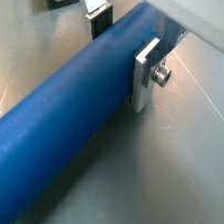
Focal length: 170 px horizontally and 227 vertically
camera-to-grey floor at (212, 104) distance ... 6.1 inches.
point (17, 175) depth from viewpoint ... 3.7 inches.
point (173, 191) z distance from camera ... 4.7 inches.
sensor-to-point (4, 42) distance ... 7.8 inches.
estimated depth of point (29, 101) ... 4.3 inches.
